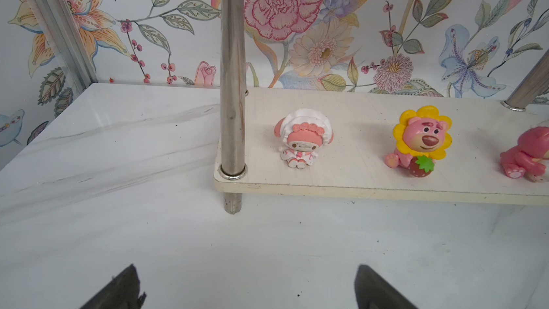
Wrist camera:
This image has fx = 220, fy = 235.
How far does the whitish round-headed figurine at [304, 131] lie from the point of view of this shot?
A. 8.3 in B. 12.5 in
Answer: A
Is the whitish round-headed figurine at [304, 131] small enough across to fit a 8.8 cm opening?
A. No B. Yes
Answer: B
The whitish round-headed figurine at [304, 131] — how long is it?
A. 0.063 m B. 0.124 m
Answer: A
